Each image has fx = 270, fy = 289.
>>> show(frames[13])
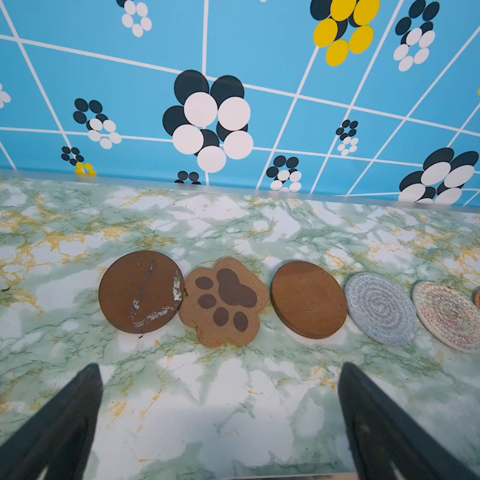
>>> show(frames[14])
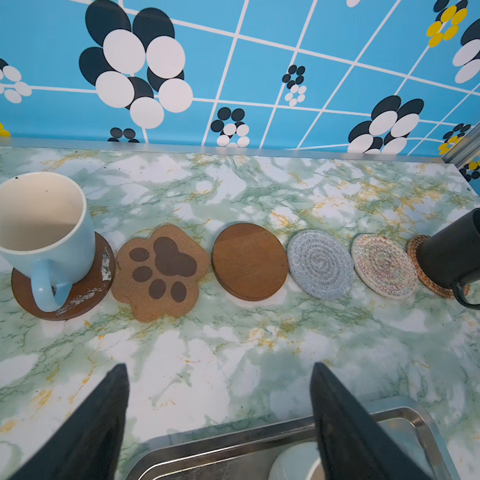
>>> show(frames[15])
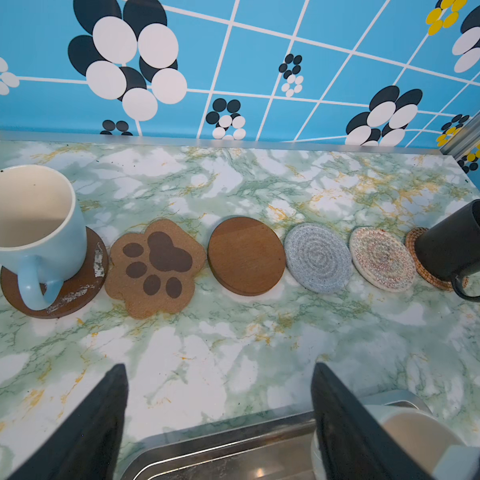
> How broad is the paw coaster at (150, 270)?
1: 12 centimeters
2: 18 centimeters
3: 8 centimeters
1: 12 centimeters
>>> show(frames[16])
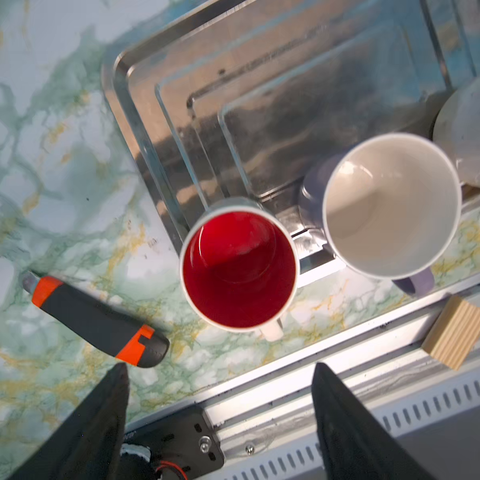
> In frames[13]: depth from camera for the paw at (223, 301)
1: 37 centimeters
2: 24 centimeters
1: 37 centimeters
